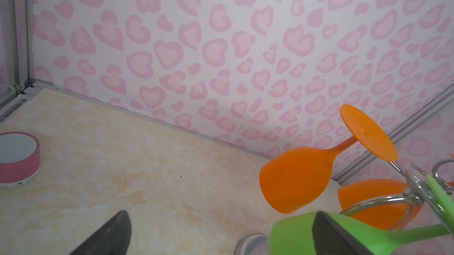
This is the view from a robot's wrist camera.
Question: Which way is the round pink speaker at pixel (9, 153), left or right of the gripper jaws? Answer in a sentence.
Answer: Relative to the end effector, the round pink speaker at pixel (9, 153) falls on the left.

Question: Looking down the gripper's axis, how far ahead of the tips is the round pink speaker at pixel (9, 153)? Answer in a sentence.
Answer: Moving straight along its axis, the tool tip reaches the level of the round pink speaker at pixel (9, 153) after 0.164 m.

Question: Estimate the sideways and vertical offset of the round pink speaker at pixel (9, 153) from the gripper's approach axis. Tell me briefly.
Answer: You'd move 0.307 m left and 0.081 m down.

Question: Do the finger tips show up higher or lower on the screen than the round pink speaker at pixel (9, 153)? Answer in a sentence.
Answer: In the 2D image, the finger tips appear lower than the round pink speaker at pixel (9, 153).

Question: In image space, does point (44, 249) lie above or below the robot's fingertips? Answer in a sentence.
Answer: Point (44, 249) appears below the robot's fingertips in the picture.

